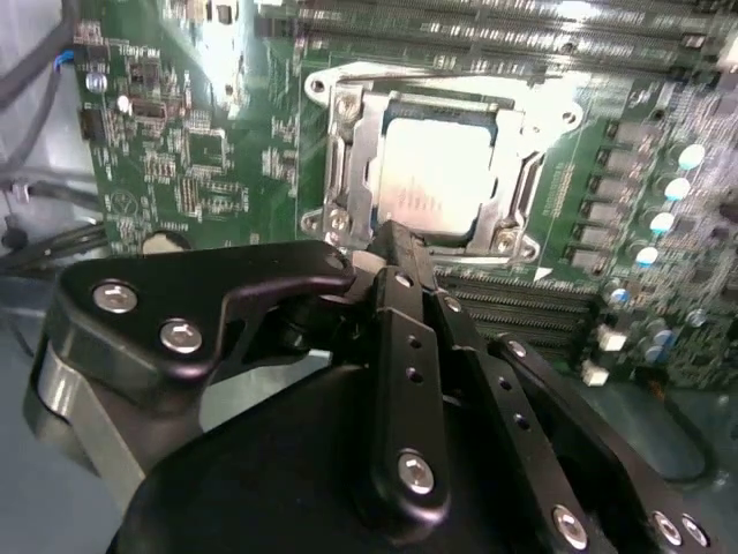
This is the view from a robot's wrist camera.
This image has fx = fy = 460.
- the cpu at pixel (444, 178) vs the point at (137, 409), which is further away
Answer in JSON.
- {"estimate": "cpu at pixel (444, 178)"}
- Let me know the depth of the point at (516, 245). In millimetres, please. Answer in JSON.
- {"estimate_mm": 194}
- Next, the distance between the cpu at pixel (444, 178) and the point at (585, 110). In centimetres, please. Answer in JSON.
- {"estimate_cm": 5.7}
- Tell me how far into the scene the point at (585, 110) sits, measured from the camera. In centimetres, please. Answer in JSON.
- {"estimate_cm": 16.9}
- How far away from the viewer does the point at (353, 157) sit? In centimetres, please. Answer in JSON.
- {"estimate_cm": 17.9}
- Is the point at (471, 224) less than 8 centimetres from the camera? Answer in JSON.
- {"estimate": false}
